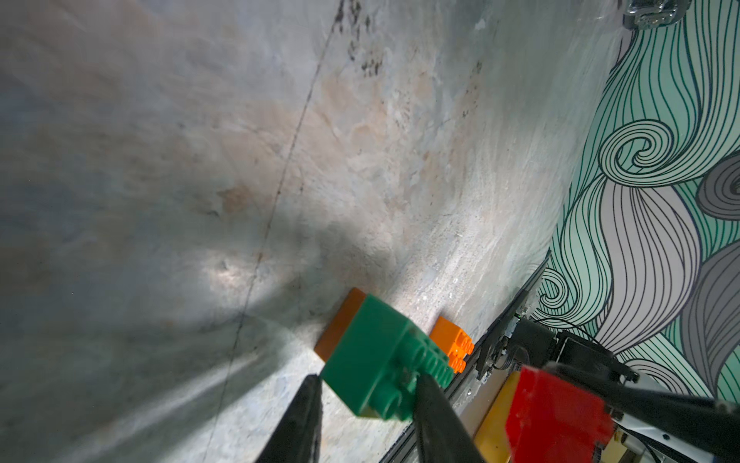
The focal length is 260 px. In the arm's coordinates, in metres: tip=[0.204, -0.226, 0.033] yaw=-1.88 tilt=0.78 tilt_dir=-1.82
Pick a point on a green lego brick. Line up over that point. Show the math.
Green lego brick: pixel (380, 361)
Going straight down, the gripper lands at: (365, 383)
Error right in the image ≈ 0.003 m
Error up in the image ≈ 0.011 m
Image right, in the arm's axes = (cos(yaw), sin(yaw)) = (cos(-1.88), sin(-1.88)) = (-0.304, -0.953)
Image up, in the arm's axes = (-sin(yaw), cos(yaw)) = (0.953, -0.304)
Move = error right × image right + error up × image up = 0.003 × (-0.304, -0.953) + 0.011 × (0.953, -0.304) = (0.010, -0.006) m
Target = tip + move = (0.204, -0.226) + (0.010, -0.006) = (0.214, -0.232) m
Length of the move = √(0.010² + (-0.006)²) = 0.012 m
Lined up before moving (within 0.02 m)? 0.012 < 0.02, so yes
